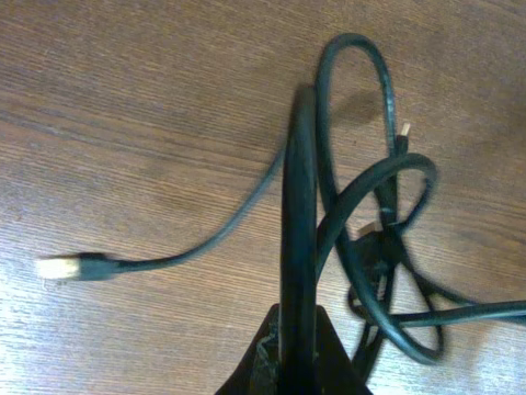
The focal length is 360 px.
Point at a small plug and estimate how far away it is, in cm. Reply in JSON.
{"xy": [88, 267], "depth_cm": 24.0}
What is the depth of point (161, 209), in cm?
24.3
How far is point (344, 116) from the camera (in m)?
0.254
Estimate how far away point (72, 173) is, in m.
0.230
